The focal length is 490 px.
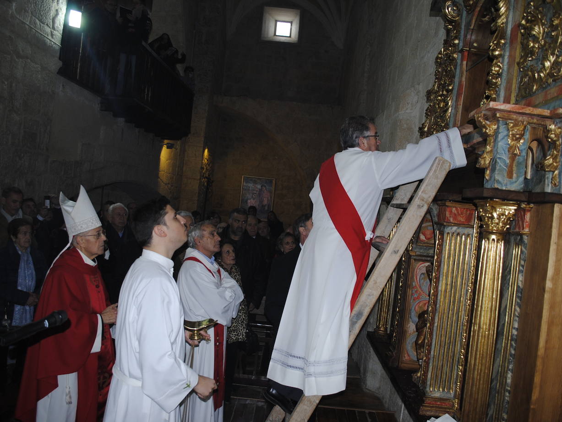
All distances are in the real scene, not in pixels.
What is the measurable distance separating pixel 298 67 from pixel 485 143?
1383 cm

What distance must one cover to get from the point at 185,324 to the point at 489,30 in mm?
2557

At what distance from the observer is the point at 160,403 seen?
7.07 ft

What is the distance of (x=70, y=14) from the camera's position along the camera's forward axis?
6.52 meters

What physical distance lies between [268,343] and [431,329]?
3310 mm

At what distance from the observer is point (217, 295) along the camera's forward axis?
3.48 m

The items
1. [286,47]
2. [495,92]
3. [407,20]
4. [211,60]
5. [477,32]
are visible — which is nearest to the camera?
[495,92]

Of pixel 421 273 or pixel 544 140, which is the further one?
pixel 421 273

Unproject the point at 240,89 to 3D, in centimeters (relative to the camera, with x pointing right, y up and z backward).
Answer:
(-127, 379, -1537)

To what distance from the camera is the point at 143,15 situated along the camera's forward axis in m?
7.71

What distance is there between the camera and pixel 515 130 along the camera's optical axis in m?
2.10

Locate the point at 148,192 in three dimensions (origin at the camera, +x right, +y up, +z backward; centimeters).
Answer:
(-298, 41, -1105)

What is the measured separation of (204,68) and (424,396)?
11708 millimetres

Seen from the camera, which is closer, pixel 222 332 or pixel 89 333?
pixel 89 333

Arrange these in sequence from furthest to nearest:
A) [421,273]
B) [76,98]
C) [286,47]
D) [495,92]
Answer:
[286,47], [76,98], [421,273], [495,92]

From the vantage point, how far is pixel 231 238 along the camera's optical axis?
5.80m

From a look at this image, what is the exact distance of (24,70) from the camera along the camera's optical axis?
18.5 feet

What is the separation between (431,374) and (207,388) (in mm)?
1206

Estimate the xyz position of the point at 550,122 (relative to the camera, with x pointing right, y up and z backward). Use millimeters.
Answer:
(1103, 361, -2043)

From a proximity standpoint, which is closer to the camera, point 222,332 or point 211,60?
point 222,332

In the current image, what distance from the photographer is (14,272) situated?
415 cm

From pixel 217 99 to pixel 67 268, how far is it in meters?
11.6

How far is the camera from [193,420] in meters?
3.43
